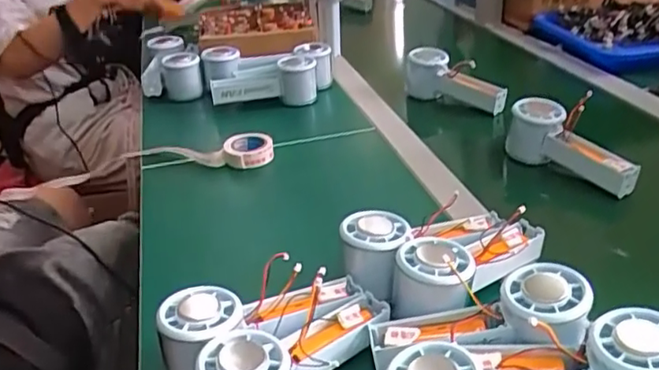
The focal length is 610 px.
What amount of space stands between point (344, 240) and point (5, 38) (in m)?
0.882

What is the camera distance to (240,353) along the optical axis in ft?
1.232

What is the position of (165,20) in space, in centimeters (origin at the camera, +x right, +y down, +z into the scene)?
(-31.2, -31.3, 115.9)

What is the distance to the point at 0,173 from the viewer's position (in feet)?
4.710

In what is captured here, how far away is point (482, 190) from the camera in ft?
3.119

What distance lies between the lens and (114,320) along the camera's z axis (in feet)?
1.991

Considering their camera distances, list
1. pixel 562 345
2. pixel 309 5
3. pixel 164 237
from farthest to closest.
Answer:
pixel 309 5 > pixel 164 237 > pixel 562 345

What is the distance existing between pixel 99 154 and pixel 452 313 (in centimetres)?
107.7

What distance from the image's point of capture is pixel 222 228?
27.61 inches

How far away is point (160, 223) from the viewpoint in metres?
0.707

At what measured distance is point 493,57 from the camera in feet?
3.777

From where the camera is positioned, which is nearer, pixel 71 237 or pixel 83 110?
pixel 71 237

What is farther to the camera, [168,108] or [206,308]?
[168,108]

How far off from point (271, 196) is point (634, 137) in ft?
2.231

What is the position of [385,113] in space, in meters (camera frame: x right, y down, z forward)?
(0.076, -0.097, 0.831)

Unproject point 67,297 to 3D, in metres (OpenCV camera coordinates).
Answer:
(-0.253, 0.109, 0.589)

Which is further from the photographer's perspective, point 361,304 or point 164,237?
point 164,237

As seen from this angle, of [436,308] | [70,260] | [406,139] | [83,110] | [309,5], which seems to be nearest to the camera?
[436,308]

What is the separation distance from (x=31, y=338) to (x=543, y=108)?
56.6cm

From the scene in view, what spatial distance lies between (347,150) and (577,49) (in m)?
0.484

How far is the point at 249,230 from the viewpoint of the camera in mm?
695

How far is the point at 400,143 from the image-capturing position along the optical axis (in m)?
0.871

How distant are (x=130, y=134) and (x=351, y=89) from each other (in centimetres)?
57.5
